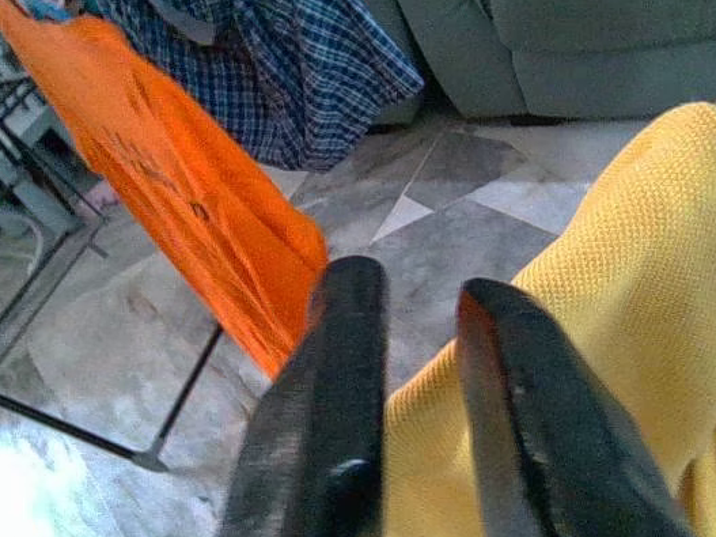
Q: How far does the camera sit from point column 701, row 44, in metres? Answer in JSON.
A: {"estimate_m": 0.881}
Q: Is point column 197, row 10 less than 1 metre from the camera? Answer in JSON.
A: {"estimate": true}
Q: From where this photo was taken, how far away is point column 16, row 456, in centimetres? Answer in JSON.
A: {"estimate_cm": 120.7}
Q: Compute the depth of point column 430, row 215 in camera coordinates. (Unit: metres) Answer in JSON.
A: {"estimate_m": 1.171}
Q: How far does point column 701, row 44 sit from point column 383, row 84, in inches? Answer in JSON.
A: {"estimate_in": 23.6}
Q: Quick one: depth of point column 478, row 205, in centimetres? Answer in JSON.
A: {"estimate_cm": 113.5}
